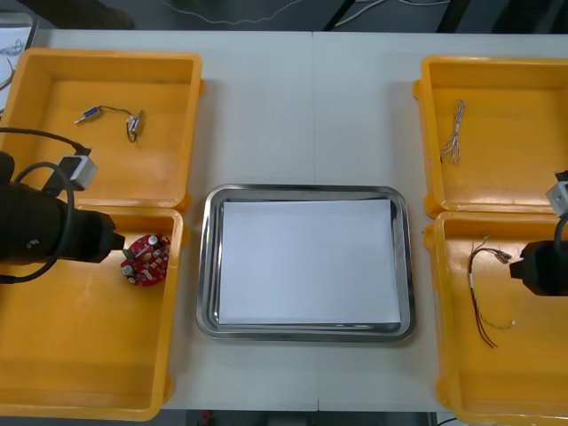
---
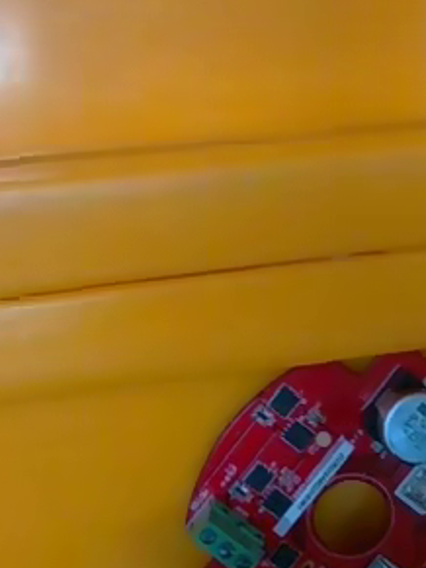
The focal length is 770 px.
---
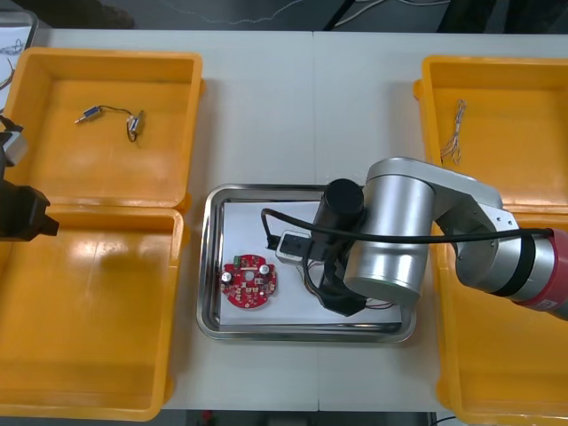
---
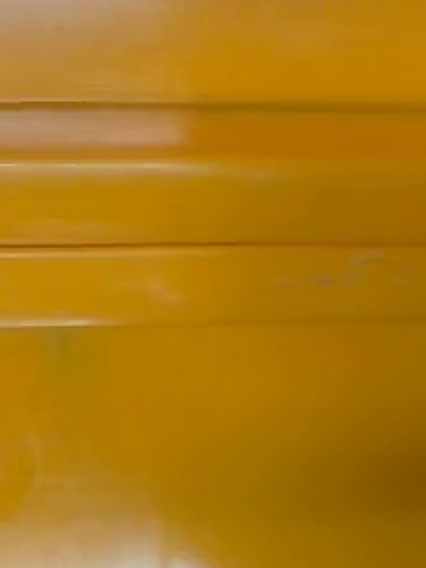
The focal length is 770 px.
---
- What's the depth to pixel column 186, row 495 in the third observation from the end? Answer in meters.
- Roughly 0.183 meters.
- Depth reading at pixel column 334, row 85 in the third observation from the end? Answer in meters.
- Roughly 0.174 meters from the viewpoint.
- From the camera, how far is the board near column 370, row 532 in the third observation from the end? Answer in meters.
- Roughly 0.184 meters.
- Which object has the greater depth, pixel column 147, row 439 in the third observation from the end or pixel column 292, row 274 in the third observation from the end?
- My answer is pixel column 147, row 439 in the third observation from the end.
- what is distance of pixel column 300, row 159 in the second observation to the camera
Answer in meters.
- I'd estimate 0.111 meters.
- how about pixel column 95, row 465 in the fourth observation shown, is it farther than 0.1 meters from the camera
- yep
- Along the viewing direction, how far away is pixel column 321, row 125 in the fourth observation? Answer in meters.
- About 0.185 meters.
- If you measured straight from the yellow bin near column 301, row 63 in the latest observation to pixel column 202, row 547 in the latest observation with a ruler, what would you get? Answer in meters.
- About 0.141 meters.
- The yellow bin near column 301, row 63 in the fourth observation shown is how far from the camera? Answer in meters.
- Close to 0.191 meters.
